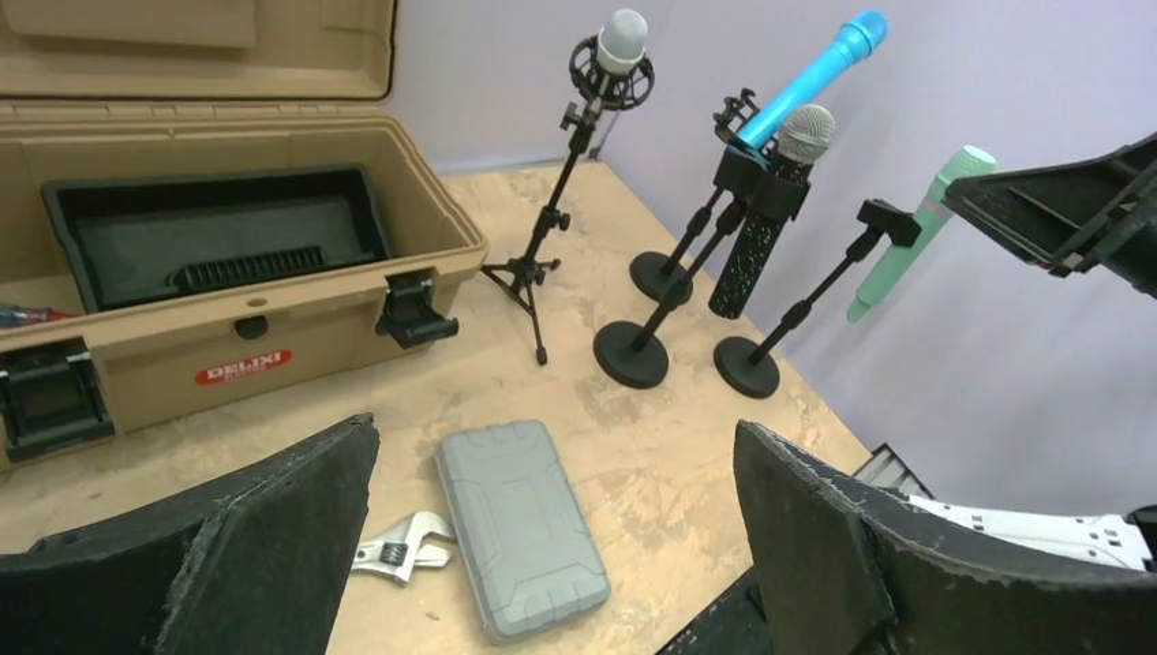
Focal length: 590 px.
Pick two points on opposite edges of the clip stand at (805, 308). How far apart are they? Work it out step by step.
Physical span ≈ 32.4 cm
Edges: (729, 385), (902, 211)
Span in pixels = sqrt((902 - 729)^2 + (385 - 211)^2) = 245 px
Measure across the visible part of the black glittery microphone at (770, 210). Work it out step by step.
Physical span ≈ 23.3 cm
Edges: (722, 317), (818, 106)
Span in pixels = sqrt((818 - 722)^2 + (317 - 106)^2) = 232 px
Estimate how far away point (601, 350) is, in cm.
78.1
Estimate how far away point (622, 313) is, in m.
0.87
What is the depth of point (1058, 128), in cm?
66.0
